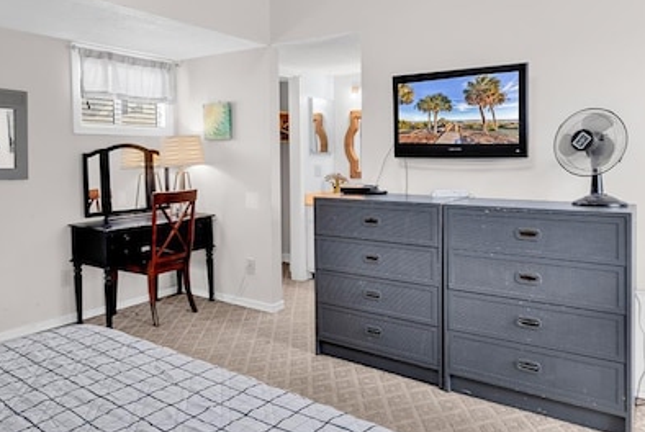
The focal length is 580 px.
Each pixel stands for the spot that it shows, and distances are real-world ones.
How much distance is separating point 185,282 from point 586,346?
325 cm

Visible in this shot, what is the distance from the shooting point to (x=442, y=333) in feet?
11.0

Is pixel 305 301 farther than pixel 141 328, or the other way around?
pixel 305 301

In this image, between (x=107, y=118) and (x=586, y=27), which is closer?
(x=586, y=27)

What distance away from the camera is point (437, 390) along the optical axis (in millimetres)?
3367

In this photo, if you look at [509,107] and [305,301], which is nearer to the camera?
[509,107]

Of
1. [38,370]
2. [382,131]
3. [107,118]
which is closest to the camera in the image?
[38,370]

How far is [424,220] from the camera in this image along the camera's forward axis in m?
3.36

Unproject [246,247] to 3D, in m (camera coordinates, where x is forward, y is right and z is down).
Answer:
(5.23, -0.69, 0.29)

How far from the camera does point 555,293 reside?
2.96 m

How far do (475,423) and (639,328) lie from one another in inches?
43.8

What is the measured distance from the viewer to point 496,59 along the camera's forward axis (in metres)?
3.74

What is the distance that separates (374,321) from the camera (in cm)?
362

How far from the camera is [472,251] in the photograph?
321cm

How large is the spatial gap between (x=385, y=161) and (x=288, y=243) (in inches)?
123

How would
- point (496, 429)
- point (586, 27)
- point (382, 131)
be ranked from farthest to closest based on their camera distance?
point (382, 131), point (586, 27), point (496, 429)

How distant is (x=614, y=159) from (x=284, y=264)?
14.9ft

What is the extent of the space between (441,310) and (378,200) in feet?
2.44

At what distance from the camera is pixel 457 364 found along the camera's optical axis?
130 inches

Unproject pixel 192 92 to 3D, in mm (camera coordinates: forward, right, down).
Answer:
(5498, -1226, -1147)

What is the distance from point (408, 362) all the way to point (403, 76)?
1.89m

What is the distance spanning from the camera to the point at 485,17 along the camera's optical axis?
3772mm

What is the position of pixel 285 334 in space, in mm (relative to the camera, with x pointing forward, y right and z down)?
(4444, -289, 923)
